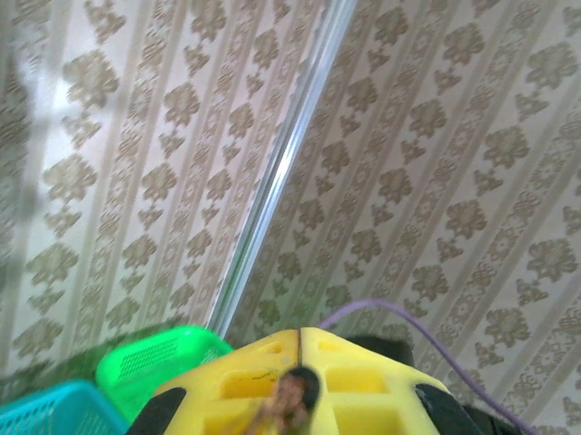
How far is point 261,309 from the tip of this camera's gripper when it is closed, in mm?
805

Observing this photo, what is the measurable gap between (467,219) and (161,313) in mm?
638

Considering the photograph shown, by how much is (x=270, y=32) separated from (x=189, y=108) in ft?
0.678

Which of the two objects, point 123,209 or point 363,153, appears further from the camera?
point 363,153

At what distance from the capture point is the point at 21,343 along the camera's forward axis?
528mm

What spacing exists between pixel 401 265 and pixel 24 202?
61.2 centimetres

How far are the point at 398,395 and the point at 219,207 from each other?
70.4 cm

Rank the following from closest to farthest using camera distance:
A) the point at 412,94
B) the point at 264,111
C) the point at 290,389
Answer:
the point at 290,389 < the point at 412,94 < the point at 264,111

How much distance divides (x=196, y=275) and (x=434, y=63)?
642 millimetres

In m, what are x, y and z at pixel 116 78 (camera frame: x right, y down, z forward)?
(-0.230, -0.182, 0.455)

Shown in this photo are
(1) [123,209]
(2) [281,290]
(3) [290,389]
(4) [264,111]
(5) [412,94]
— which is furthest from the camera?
(2) [281,290]

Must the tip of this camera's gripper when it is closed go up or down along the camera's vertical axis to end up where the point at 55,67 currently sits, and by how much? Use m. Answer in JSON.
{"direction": "up", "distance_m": 0.206}

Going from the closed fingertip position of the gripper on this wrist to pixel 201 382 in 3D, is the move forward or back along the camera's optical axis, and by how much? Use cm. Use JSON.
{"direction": "back", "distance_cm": 2.8}

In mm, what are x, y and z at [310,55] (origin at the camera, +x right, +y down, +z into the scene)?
(36, -337, 730)

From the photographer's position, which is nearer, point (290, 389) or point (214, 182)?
point (290, 389)

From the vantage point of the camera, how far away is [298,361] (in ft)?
0.241

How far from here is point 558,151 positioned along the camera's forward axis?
54.7 centimetres

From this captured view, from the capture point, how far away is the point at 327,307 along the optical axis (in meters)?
0.776

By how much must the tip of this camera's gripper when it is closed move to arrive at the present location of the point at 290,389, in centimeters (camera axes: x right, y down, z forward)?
(-0.2, -0.3, -3.0)

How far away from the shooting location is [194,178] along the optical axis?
2.124 ft

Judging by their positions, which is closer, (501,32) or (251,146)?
(501,32)

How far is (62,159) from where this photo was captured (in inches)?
17.75

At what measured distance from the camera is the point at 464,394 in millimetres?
637

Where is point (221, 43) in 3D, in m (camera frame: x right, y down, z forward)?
(-0.114, -0.275, 0.553)

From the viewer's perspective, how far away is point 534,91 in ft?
1.834

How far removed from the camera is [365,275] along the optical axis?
0.726 meters

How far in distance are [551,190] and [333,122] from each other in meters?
0.408
